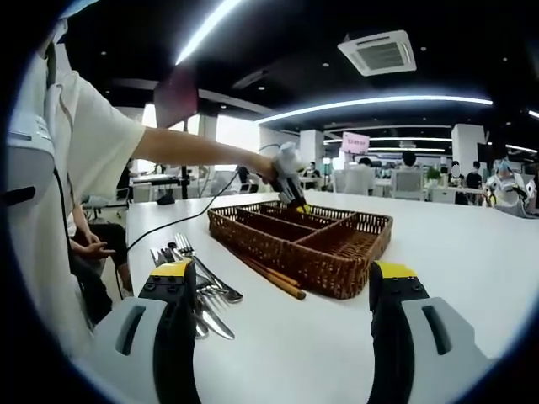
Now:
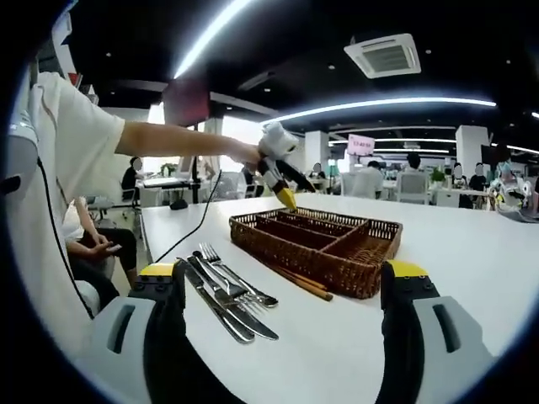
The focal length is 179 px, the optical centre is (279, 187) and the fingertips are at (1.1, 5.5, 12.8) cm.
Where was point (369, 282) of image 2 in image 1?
[348, 279]
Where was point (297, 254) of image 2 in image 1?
[271, 246]
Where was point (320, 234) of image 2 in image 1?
[299, 226]
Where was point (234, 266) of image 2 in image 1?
[205, 258]
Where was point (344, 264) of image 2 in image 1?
[319, 257]
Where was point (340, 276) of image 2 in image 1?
[316, 271]
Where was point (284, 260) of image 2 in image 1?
[257, 253]
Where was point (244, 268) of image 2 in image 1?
[215, 260]
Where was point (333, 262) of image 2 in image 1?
[307, 254]
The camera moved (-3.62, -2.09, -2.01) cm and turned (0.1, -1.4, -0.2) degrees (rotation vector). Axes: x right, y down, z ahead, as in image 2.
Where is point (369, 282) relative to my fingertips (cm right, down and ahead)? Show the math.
Match in image 1: (348, 279)
Lens distortion: too large to triangulate
Depth by eye ≈ 18.3 cm
Right of the camera ≈ 11.5 cm
Down from the camera ≈ 12.2 cm
From the fingertips = (right, down, depth) − fingertips = (11.5, 12.2, 18.3) − (1.1, 5.5, 12.8) = (10.4, 6.7, 5.5) cm
Between the fingers? no
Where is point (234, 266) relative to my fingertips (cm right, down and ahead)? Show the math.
Match in image 1: (205, 258)
Lens distortion: too large to triangulate
Depth by eye ≈ 28.4 cm
Right of the camera ≈ -7.9 cm
Down from the camera ≈ 14.0 cm
From the fingertips = (right, down, depth) − fingertips = (-7.9, 14.0, 28.4) − (1.1, 5.5, 12.8) = (-9.0, 8.5, 15.6) cm
Between the fingers? no
